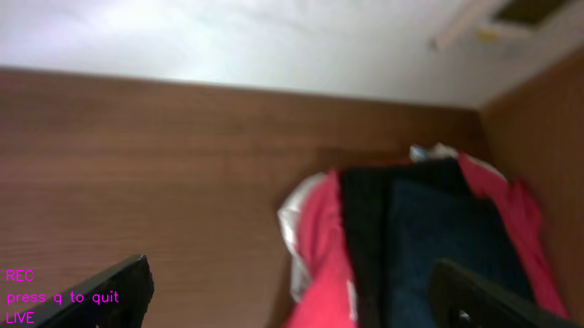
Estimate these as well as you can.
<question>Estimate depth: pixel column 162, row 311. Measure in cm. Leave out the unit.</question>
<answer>31.4</answer>
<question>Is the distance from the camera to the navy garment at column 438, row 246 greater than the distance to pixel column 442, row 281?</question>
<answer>yes</answer>
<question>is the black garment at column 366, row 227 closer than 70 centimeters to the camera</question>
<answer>yes</answer>
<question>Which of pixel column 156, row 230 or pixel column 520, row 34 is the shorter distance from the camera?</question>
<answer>pixel column 156, row 230</answer>
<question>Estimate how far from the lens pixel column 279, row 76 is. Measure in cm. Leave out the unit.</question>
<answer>43.5</answer>
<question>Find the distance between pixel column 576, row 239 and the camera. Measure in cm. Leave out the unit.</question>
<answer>45.0</answer>
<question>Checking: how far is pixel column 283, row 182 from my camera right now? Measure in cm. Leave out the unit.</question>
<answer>40.9</answer>
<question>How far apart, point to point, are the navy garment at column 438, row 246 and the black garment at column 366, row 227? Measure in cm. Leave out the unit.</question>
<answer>10.2</answer>
